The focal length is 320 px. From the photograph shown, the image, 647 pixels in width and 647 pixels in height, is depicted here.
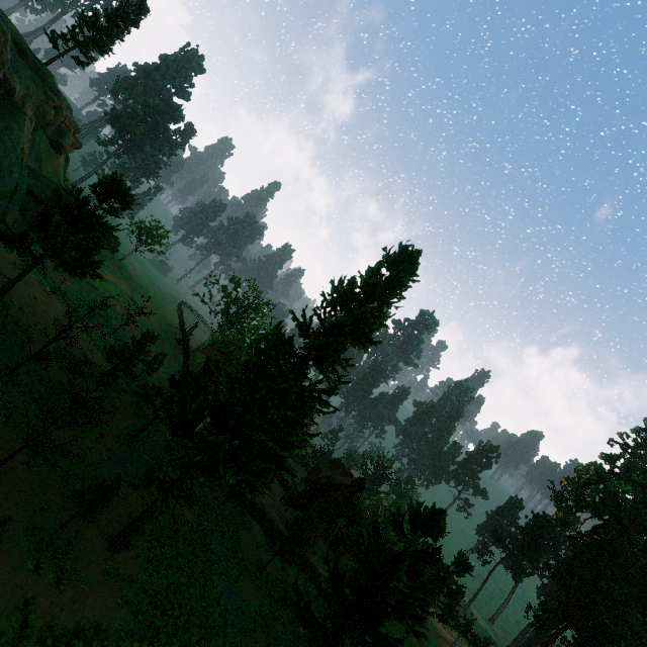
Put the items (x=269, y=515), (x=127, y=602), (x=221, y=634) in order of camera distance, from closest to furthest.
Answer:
(x=127, y=602), (x=221, y=634), (x=269, y=515)

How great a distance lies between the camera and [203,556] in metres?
22.5

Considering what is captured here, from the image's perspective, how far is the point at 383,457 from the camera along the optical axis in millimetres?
69875

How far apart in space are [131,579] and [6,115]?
36.3 metres

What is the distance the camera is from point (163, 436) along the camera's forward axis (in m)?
29.4

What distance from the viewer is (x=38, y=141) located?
124 feet

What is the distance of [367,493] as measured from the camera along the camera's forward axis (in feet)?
234

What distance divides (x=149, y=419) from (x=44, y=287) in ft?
49.7

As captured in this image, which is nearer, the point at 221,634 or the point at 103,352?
the point at 221,634

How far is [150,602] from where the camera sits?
17.7 metres

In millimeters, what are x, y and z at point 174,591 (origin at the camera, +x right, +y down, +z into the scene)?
(-8787, 15816, 19062)

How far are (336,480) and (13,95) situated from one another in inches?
2210

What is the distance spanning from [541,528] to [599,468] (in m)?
19.8

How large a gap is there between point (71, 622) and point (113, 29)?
60.1m

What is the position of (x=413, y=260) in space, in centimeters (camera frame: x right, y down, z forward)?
(557, -389, 1992)

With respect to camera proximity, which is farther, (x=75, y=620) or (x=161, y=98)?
(x=161, y=98)

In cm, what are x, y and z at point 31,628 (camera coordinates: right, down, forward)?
(-1165, 1217, 1292)

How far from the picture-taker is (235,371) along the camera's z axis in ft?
57.6

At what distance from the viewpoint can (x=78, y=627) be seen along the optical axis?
563 inches

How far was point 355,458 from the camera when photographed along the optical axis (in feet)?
262

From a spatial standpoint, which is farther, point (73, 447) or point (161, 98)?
point (161, 98)

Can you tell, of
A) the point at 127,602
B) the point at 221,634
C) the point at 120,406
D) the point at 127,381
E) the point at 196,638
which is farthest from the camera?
the point at 127,381

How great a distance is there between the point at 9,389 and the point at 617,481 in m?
68.5
